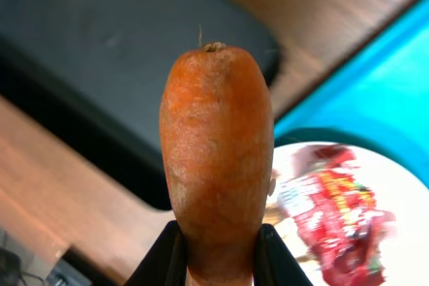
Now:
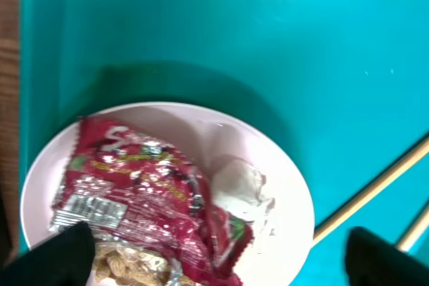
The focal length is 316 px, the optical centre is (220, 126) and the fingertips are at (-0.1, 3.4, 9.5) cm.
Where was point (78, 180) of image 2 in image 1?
[304, 177]
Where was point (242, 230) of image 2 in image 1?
[376, 270]
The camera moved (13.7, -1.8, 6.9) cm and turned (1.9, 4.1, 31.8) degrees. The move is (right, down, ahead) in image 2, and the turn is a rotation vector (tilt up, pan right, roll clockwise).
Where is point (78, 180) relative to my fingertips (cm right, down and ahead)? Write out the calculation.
Same point in image 1: (304, 177)
Lens distortion: small
With the camera's turn undone = (304, 177) rotated by (-1.9, -4.1, -31.8) degrees = (298, 141)
Shift in x = 298 - 78 = 220 px
Pixels from centre = 298 - 220 = 78 px
Depth = (focal length * move right - pixels from centre * move ahead) / shift = (316 * 13.7 - 78 * 6.9) / 220 = (4329.2 - 538.2) / 220 = 3791 / 220 = 17.2 cm
Right of the camera = (x - centre x) * depth / focal length = (78 - 220) * 17.2 / 316 = -7.7 cm
Down from the camera = (y - centre y) * depth / focal length = (180 - 126) * 17.2 / 316 = 2.9 cm
Offset = (right, down, depth) - fingertips = (-7.7, 2.9, 17.2) - (-0.1, 3.4, 9.5) = (-7.6, -0.5, 7.7) cm
Between the fingers? no
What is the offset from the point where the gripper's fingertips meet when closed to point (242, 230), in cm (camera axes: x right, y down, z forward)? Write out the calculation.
Same point in image 1: (376, 270)
Lens distortion: small
With the camera's turn undone = (376, 270) rotated by (-1.9, -4.1, -31.8) degrees = (404, 181)
Shift in x = 404 - 242 = 162 px
Pixels from centre = 404 - 220 = 184 px
Depth = (focal length * move right - pixels from centre * move ahead) / shift = (316 * 13.7 - 184 * 6.9) / 162 = (4329.2 - 1269.6) / 162 = 3059.6 / 162 = 18.9 cm
Right of the camera = (x - centre x) * depth / focal length = (242 - 220) * 18.9 / 316 = 1.3 cm
Down from the camera = (y - centre y) * depth / focal length = (230 - 126) * 18.9 / 316 = 6.2 cm
Offset = (right, down, depth) - fingertips = (1.3, 6.2, 18.9) - (-0.1, 3.4, 9.5) = (1.4, 2.8, 9.4) cm
Between the fingers? no
